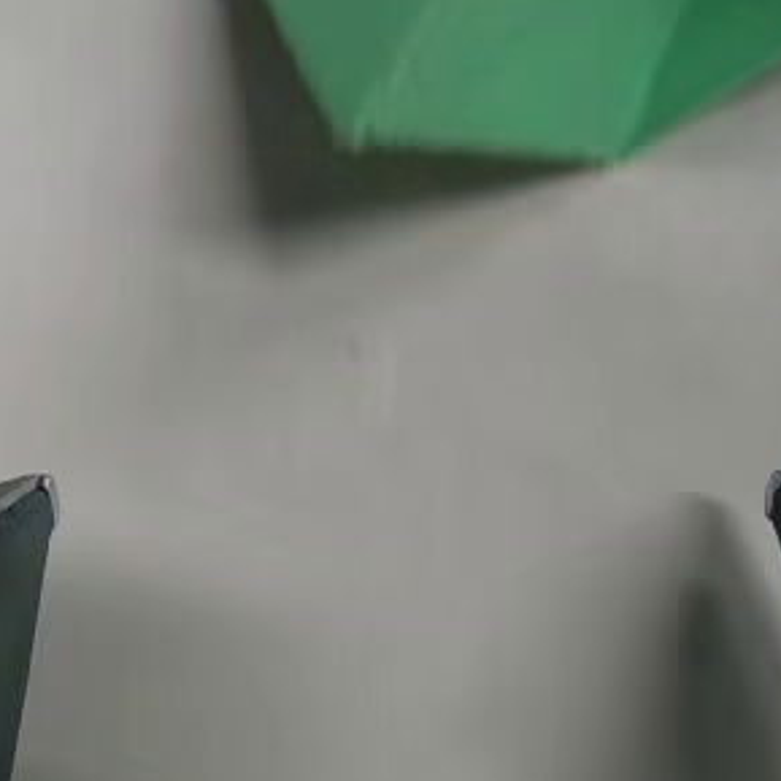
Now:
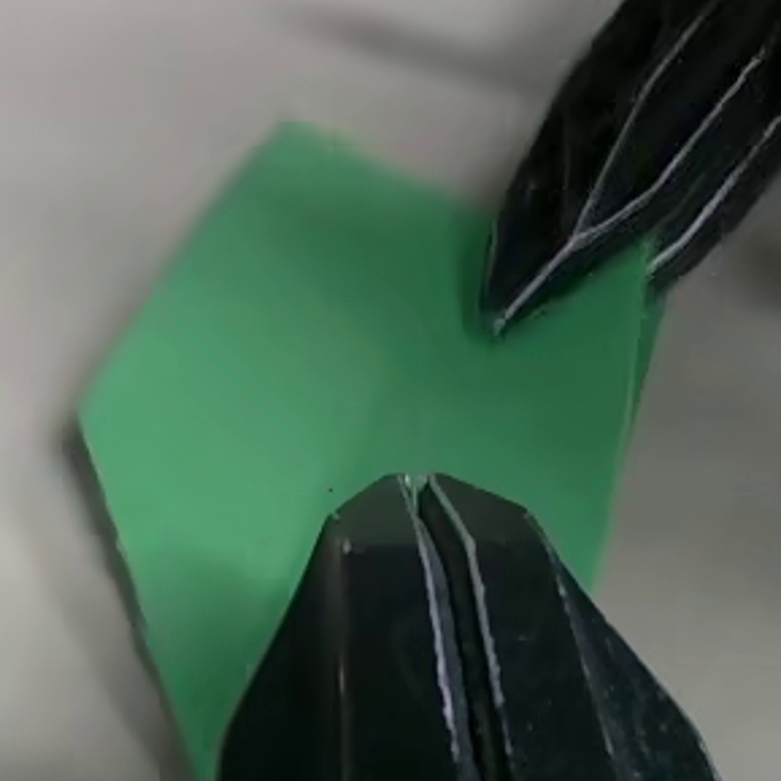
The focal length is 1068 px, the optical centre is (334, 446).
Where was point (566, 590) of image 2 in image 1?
on the gripper
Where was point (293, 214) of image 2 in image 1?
out of view
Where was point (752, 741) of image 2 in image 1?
[733, 138]
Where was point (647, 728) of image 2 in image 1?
on the gripper
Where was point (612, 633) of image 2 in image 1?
on the gripper
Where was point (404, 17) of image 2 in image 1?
out of view
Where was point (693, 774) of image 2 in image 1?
on the gripper
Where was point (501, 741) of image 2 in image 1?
on the gripper
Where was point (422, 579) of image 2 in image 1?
on the gripper
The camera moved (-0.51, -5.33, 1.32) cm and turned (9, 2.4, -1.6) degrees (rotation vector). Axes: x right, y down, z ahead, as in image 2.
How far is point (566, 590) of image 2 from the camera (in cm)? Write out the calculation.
In image 1: it moves with the camera, so can't triangulate
Estimated depth ≈ 7.3 cm
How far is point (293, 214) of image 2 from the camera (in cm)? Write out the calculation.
In image 1: out of view, so can't triangulate
Estimated depth ≈ 16.9 cm
